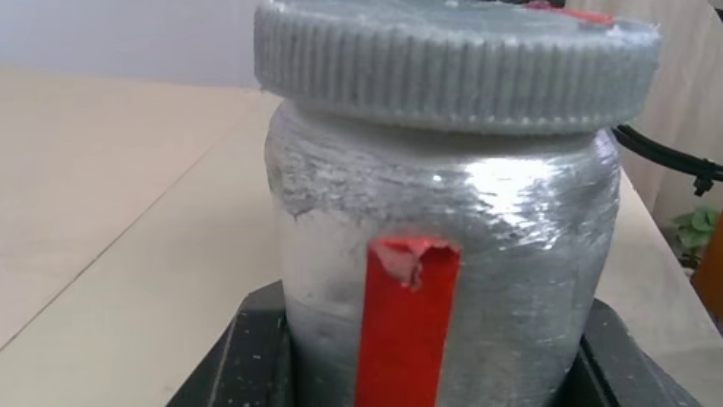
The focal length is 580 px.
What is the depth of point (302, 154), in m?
0.063
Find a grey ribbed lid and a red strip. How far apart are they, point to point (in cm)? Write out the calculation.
Grey ribbed lid: pixel (410, 60), depth: about 5.4 cm
Red strip: pixel (410, 271), depth: about 5.8 cm
Difference in the image plane: about 2.0 cm
Depth difference = 5.8 - 5.4 = 0.4 cm
Total distance = sqrt(difference in the image plane^2 + depth difference^2) = sqrt(2.0^2 + 0.4^2) = 2.0 cm
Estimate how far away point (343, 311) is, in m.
0.065
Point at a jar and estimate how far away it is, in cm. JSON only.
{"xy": [447, 119], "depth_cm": 5.5}
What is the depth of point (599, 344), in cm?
7.2
